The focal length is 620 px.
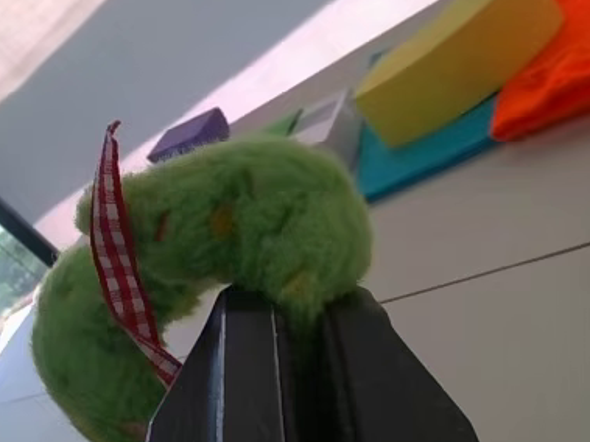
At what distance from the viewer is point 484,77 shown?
0.42 metres

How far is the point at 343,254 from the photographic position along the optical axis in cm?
8.3

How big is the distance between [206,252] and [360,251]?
0.02 meters

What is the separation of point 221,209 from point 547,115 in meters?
0.31

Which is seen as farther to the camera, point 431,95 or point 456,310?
point 431,95

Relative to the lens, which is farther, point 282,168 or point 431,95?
point 431,95

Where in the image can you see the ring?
[217,229]

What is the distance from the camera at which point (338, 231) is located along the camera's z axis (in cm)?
8.4

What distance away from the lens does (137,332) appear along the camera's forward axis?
0.09 m

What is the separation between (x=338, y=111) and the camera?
0.49 m

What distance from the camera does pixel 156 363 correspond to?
89mm

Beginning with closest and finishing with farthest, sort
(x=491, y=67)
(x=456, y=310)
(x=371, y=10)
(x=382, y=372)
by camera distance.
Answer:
(x=382, y=372) → (x=456, y=310) → (x=491, y=67) → (x=371, y=10)

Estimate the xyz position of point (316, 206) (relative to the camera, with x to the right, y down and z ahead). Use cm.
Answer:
(0.3, -0.2, 8.5)

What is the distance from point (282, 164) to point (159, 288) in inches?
1.07

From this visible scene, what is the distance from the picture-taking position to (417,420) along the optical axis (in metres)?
0.07

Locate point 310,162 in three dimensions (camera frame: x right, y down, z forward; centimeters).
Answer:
(0.2, -0.8, 8.8)

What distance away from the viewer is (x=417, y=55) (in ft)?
1.39

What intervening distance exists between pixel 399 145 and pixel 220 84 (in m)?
0.57
